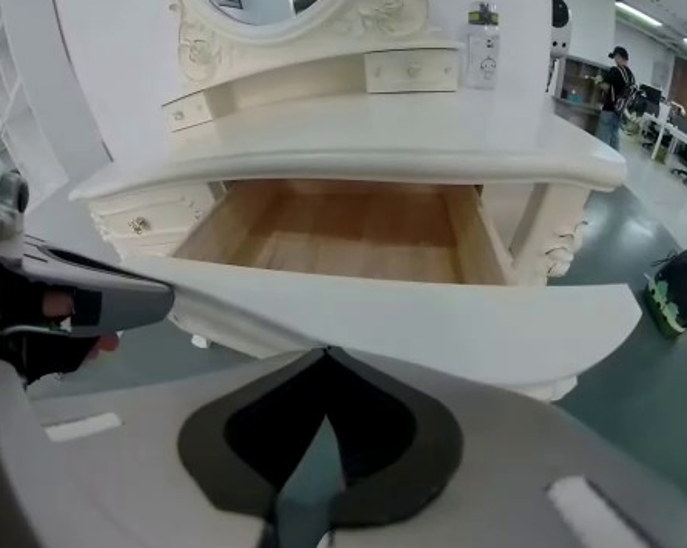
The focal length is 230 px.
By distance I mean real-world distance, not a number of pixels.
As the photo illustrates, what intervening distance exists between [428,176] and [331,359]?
0.153m

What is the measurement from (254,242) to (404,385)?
296 mm

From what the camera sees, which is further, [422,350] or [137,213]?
[137,213]

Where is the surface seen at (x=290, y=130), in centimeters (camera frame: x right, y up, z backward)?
(-6.5, 17.4, -24.5)

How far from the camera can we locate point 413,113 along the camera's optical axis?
0.236 meters

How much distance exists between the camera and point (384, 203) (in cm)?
33.8

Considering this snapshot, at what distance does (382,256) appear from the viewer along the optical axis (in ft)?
0.902

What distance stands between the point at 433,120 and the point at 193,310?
11.22 inches

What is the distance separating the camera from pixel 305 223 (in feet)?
1.089

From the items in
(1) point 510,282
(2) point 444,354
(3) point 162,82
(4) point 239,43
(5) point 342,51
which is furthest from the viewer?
(3) point 162,82

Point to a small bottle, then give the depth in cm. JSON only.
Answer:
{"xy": [482, 45], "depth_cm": 27.4}

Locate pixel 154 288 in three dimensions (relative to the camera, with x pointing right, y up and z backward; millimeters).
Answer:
(-137, -15, -142)

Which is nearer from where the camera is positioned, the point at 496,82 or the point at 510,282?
the point at 510,282

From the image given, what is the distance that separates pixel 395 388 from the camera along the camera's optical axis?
7.2cm

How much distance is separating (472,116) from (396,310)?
254mm

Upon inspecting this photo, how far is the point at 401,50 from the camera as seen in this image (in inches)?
10.94

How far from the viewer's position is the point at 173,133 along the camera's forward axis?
455mm

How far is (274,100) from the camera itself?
0.474m
